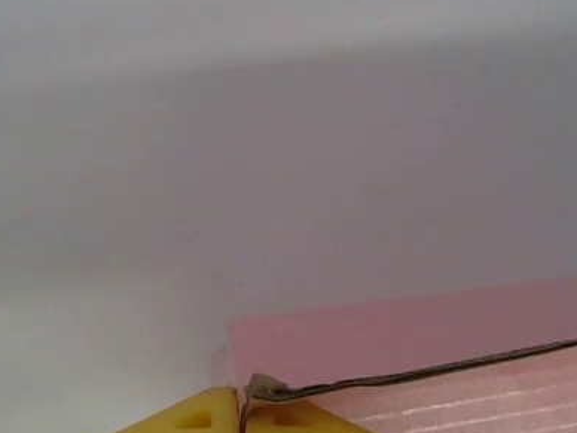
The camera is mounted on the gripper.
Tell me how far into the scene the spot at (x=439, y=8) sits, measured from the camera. The depth of the spot at (x=439, y=8) is 244 mm.
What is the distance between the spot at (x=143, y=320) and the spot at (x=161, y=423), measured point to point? The vector from the spot at (x=143, y=320) to the spot at (x=161, y=423) has a length of 131 mm.
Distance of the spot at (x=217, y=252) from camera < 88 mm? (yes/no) no
